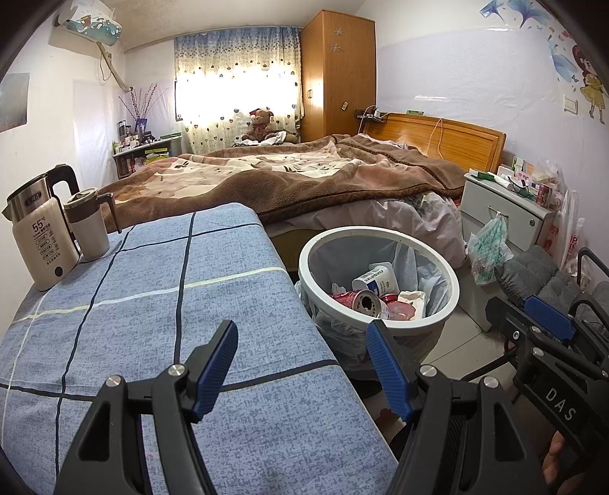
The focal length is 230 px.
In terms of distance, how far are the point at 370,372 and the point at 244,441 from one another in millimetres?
201

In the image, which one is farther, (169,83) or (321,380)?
(169,83)

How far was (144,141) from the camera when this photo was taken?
6.313 ft

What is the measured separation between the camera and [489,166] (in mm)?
867

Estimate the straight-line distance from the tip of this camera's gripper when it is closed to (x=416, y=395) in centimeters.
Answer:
7.8

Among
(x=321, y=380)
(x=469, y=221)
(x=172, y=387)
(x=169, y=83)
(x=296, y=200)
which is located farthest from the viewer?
(x=169, y=83)

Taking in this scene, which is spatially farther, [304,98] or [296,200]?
[304,98]

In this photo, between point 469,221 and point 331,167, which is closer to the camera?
point 469,221

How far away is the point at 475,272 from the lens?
0.728 metres

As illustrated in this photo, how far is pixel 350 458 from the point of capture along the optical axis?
12.4 centimetres

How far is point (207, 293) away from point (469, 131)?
4.992 feet

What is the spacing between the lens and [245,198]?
2.189ft

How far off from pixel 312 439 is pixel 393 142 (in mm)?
1863

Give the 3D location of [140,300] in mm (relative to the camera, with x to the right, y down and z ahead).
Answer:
(-215, 51, 257)

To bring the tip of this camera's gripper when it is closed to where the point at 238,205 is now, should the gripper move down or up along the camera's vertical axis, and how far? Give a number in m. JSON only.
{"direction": "up", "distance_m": 0.174}

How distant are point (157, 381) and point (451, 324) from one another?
105.7 cm

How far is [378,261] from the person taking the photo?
428mm

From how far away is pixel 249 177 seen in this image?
2.262ft

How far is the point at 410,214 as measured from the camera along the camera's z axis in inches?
30.11

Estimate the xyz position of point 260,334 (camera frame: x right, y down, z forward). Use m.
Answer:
(-0.041, 0.074, 0.229)

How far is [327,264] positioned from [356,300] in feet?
0.472

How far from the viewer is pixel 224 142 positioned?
2.392 metres

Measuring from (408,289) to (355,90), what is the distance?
7.186 feet

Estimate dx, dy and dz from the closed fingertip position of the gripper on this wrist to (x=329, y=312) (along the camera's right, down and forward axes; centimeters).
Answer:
(3.1, 2.1, 12.6)

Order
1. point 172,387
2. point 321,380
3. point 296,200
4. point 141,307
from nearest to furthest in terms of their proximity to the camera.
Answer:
point 172,387, point 321,380, point 141,307, point 296,200

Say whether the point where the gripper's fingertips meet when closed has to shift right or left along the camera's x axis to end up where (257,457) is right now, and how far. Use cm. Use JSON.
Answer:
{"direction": "left", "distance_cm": 3.2}

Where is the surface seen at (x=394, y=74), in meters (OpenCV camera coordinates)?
(0.838, -1.688, 1.478)
